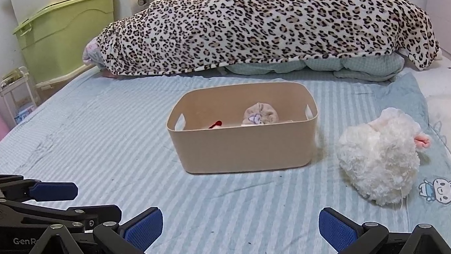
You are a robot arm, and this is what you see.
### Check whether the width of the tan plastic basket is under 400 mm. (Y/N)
Y

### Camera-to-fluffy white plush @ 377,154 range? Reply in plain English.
Roughly 371 mm.

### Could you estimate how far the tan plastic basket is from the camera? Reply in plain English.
It's roughly 450 mm from the lens.

